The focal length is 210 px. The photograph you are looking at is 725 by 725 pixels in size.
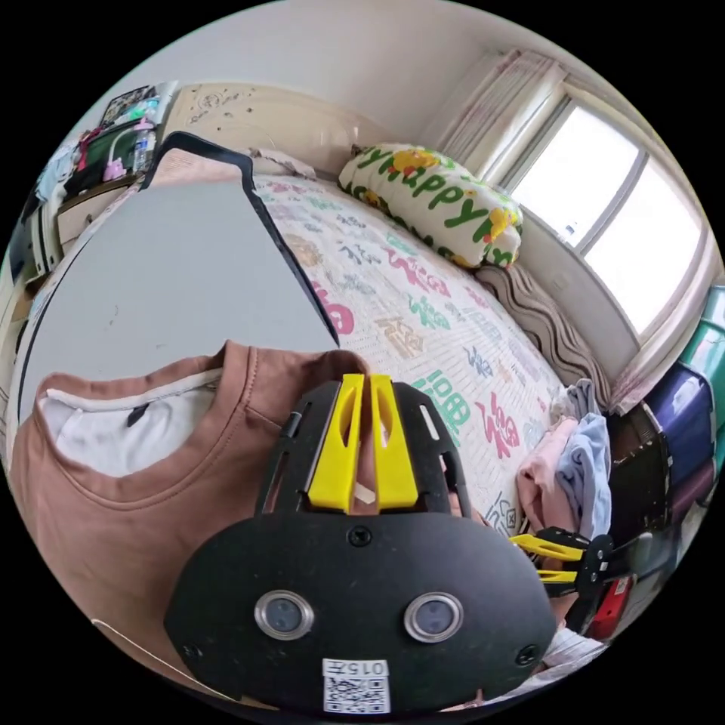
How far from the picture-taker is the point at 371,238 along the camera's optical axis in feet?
2.009

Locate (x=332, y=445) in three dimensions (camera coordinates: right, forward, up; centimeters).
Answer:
(-1.2, 7.9, -3.0)

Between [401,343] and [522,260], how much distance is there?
1348mm

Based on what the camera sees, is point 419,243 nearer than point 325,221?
No

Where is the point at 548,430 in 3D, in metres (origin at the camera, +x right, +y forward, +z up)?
(0.489, 0.421, -0.161)

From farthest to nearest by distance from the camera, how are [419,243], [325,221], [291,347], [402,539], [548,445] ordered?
[419,243] > [325,221] > [548,445] > [291,347] > [402,539]

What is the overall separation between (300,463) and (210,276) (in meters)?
0.317

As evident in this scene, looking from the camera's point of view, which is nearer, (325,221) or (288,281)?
(288,281)

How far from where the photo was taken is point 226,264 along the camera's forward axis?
0.272 metres

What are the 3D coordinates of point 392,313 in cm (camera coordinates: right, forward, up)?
(5.1, 38.1, 10.4)

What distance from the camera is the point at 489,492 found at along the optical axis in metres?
0.245

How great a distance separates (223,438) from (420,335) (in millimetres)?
337

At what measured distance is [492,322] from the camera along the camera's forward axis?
2.165 feet

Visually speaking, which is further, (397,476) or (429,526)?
(397,476)

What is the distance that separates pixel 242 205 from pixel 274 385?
0.619 meters

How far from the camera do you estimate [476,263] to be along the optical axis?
90.4 centimetres

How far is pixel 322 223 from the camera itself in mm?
546

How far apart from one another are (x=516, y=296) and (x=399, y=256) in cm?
74.0

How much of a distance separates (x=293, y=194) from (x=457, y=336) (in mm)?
853

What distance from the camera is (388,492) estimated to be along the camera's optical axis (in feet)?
0.205

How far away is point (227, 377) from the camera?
0.156m

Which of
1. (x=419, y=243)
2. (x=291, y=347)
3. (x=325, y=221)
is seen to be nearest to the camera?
(x=291, y=347)

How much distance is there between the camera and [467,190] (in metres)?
0.731
